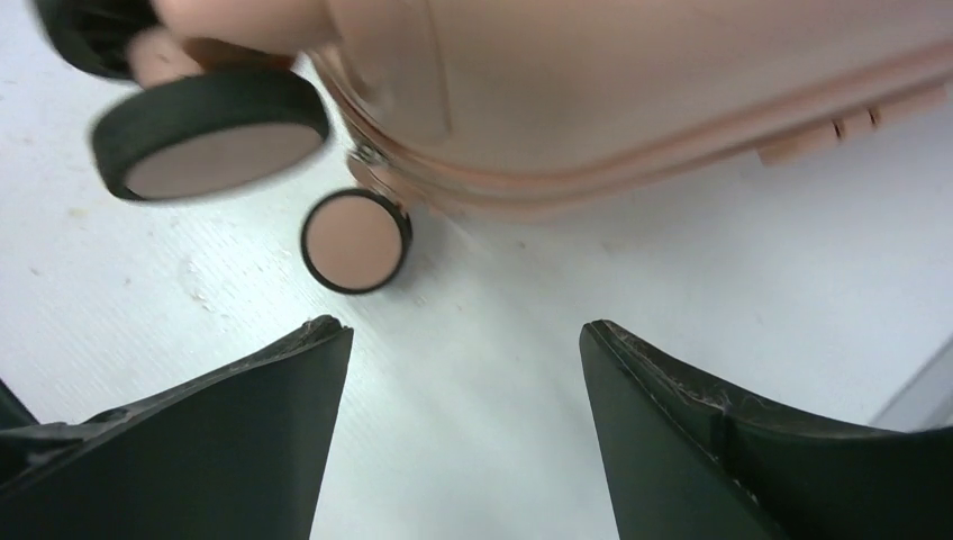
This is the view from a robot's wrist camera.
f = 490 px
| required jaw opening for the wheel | 53mm |
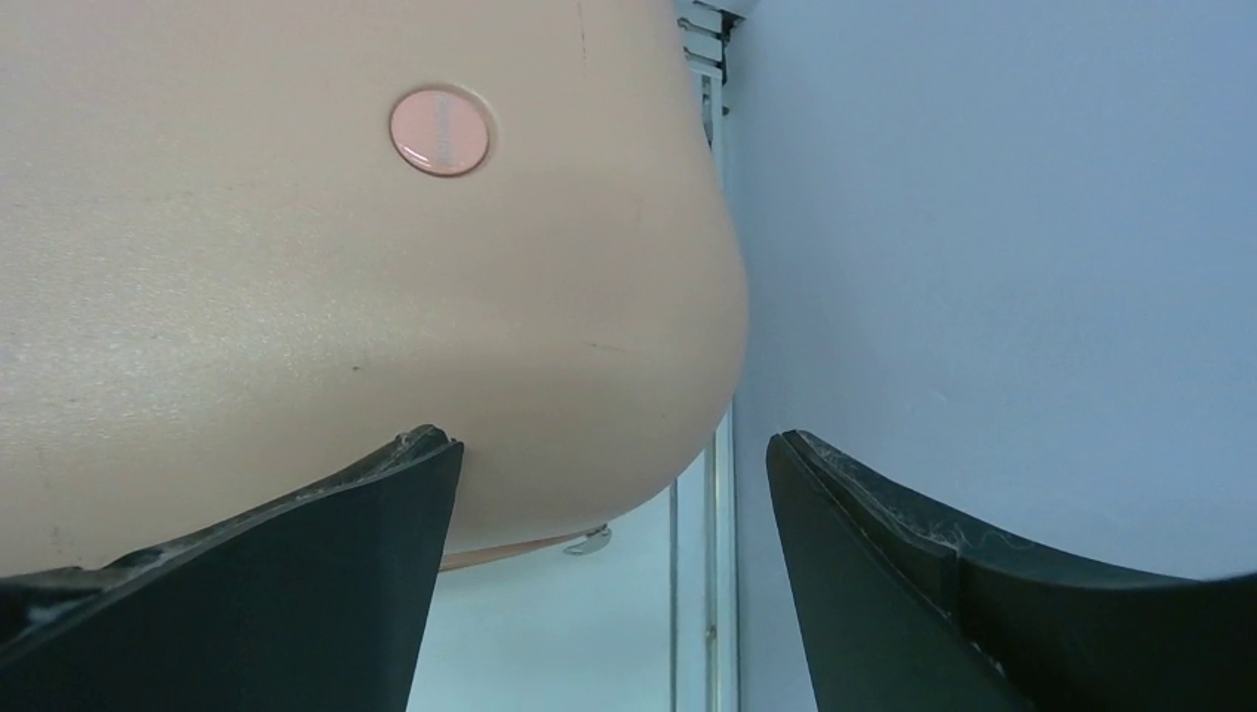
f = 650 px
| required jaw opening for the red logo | 25mm |
